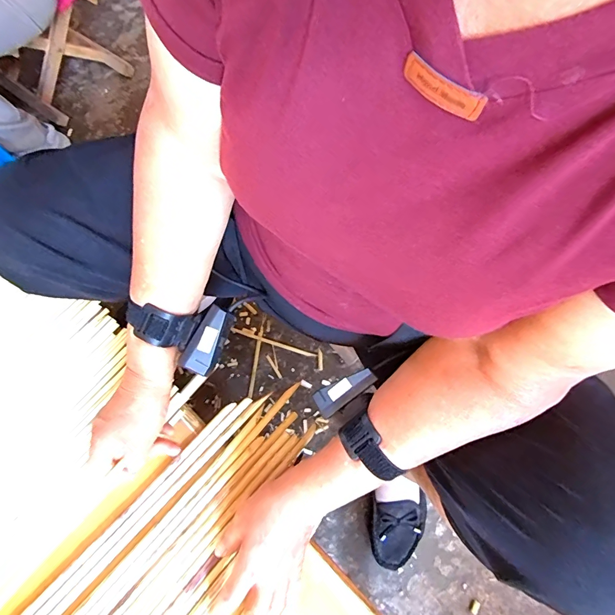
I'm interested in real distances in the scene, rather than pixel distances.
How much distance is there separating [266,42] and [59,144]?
936 mm

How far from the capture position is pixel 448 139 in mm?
181

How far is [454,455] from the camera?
0.331 m

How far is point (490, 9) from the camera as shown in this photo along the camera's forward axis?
14.5cm

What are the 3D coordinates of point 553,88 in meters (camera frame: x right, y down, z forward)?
(0.095, -0.084, 0.146)

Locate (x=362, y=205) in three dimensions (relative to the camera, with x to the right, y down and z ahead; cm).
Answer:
(3.3, -6.2, 23.0)

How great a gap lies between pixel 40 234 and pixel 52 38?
2.934 feet

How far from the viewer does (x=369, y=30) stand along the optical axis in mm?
167

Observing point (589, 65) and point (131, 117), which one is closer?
point (589, 65)

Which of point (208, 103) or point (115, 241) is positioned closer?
point (208, 103)

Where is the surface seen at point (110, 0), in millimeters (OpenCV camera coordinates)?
(-605, -945, 1163)

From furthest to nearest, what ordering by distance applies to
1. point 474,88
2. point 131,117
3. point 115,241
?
point 131,117 → point 115,241 → point 474,88

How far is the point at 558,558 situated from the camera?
0.814 ft

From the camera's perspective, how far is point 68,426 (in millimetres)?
461

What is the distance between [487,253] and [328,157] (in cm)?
10.3

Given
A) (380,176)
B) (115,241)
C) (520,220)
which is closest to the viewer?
(520,220)

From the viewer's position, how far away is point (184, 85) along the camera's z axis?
0.255 metres

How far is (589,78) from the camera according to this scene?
139mm

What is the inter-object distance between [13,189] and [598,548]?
52.3cm

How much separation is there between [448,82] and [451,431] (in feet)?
0.847

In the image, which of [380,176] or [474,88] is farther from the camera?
[380,176]

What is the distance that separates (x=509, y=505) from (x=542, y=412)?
75 millimetres

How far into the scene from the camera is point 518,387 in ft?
0.920
